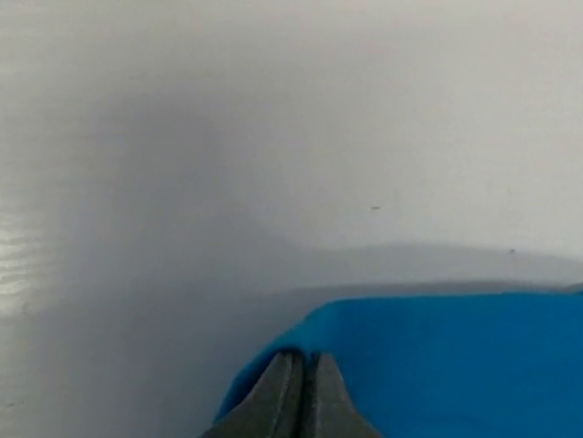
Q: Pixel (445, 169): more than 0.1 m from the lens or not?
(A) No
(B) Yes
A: (B) Yes
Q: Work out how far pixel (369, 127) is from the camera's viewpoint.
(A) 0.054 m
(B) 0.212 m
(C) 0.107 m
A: (B) 0.212 m
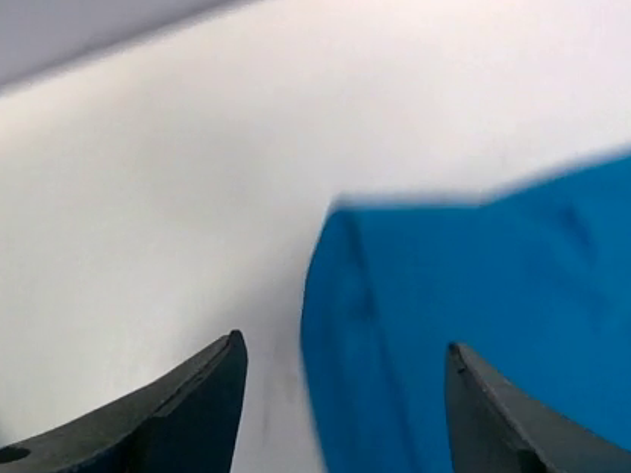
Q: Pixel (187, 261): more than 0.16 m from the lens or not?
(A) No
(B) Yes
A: (B) Yes
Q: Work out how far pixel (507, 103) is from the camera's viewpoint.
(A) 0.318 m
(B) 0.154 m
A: (A) 0.318 m
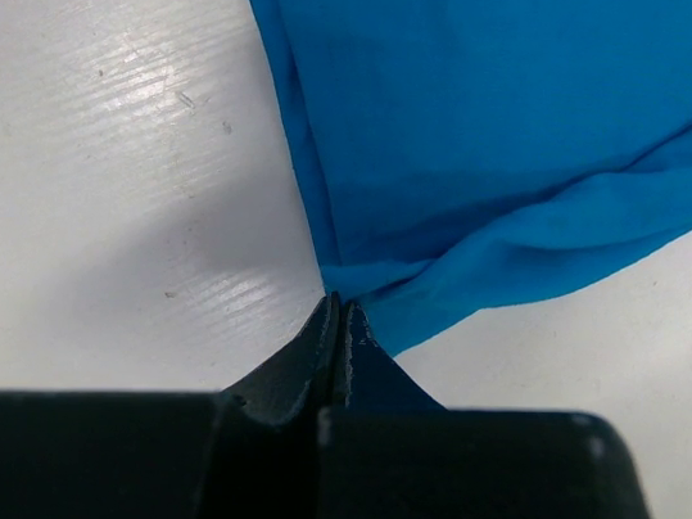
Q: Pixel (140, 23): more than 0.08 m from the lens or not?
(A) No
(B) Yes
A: (B) Yes
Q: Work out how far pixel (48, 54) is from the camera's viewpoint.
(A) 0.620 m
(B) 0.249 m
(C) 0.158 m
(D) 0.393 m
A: (C) 0.158 m
